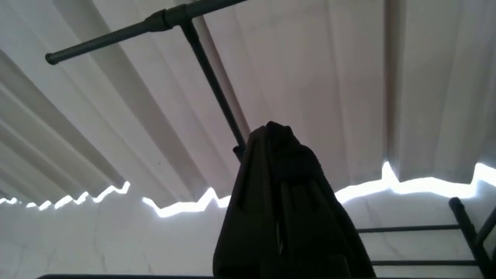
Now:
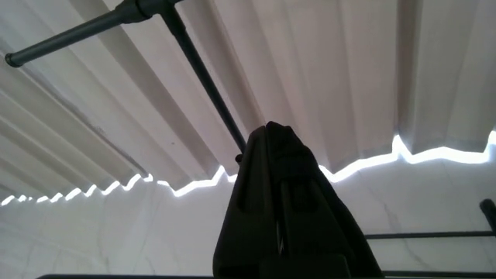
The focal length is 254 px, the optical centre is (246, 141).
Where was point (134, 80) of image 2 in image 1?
[137, 88]
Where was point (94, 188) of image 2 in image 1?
[86, 195]
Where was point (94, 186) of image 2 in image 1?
[86, 193]
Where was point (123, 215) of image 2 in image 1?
[115, 221]
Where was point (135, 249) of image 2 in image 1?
[125, 255]
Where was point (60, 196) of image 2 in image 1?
[49, 204]
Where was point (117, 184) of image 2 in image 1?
[110, 191]
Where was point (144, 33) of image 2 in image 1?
[151, 46]
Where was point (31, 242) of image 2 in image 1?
[16, 249]
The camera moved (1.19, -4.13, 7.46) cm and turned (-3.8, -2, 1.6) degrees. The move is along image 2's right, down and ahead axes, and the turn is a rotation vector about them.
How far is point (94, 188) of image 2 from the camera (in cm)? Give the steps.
Match in image 1: (86, 195)
Lens distortion: small
With the camera's turn undone = (86, 195) rotated by (3.8, 2, -1.6) degrees = (101, 181)
Shift in x = 101 - 94 = 7 px, too small to triangulate
Depth ≈ 186.5 cm
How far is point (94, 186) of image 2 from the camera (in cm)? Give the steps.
Match in image 1: (86, 193)
Lens distortion: small
With the camera's turn undone = (86, 193) rotated by (3.8, 2, -1.6) degrees = (101, 179)
Shift in x = 101 - 94 = 7 px, too small to triangulate
Depth ≈ 185.6 cm
